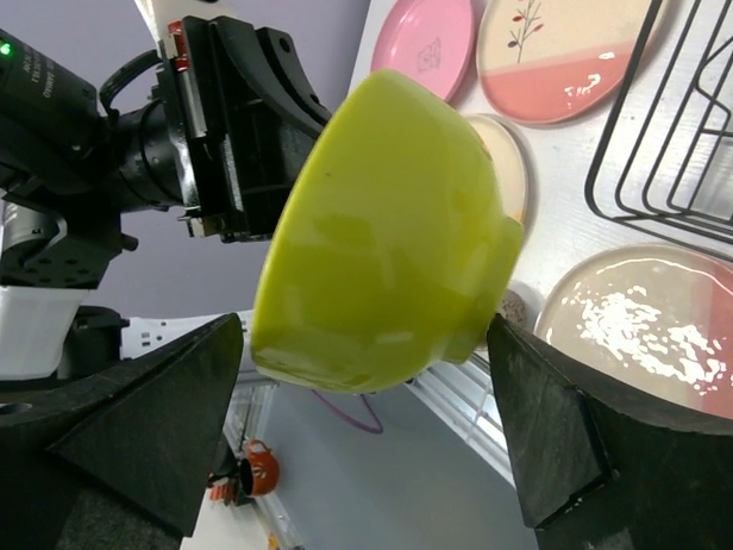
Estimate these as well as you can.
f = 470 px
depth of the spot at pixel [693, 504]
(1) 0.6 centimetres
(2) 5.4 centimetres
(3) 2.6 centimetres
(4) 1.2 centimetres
(2)
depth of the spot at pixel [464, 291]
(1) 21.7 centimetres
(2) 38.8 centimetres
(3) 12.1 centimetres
(3)
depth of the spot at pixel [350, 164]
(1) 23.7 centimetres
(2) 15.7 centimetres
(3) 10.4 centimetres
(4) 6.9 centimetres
(3)
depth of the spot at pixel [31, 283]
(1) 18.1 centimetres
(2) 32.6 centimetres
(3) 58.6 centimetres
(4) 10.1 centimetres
(2)
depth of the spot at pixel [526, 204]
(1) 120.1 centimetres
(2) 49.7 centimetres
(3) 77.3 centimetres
(2)
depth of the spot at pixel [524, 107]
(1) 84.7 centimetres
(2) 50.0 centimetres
(2)
